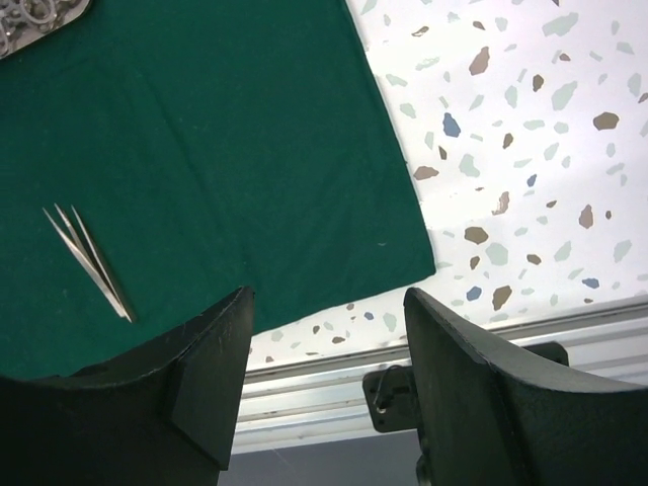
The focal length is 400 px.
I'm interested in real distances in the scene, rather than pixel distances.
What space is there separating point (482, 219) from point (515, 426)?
319mm

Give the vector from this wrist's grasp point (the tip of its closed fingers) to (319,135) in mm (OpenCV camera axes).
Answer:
(-10, -118, 198)

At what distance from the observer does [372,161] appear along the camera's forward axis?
349 millimetres

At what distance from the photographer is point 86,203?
0.387m

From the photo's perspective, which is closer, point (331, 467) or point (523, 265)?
point (523, 265)

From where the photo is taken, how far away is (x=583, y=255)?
357 millimetres

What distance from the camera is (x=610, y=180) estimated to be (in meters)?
0.335

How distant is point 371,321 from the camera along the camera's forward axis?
39.9 cm

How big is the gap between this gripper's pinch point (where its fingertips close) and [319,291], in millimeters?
242

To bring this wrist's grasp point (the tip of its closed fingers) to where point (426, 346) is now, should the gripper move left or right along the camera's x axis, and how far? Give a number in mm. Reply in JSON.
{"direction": "right", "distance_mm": 29}

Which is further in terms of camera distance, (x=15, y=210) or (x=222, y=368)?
(x=15, y=210)

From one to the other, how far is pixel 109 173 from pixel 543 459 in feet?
1.357

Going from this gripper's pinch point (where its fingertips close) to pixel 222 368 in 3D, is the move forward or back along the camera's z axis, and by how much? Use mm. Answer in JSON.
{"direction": "back", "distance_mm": 42}

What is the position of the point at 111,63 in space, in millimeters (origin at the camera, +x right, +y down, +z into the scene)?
(-193, -163, 345)

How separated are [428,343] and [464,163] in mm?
266

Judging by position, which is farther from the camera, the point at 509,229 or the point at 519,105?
the point at 509,229

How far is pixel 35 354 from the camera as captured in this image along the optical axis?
0.450 m

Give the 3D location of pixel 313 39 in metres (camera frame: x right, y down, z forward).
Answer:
(-0.015, -0.172, 0.325)

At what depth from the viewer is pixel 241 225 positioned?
0.379 metres

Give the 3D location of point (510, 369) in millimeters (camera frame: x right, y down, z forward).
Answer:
(34, 23, 75)

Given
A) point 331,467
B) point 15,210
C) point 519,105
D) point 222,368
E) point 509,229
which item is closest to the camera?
point 222,368

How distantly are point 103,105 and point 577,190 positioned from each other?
0.427 m

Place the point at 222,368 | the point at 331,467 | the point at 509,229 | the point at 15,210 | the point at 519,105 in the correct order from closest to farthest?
1. the point at 222,368
2. the point at 519,105
3. the point at 509,229
4. the point at 15,210
5. the point at 331,467

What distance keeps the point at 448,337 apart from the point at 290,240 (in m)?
0.292

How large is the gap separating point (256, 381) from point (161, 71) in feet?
1.047

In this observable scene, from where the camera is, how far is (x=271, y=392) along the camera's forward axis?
1.428 feet

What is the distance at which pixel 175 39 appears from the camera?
0.335 m
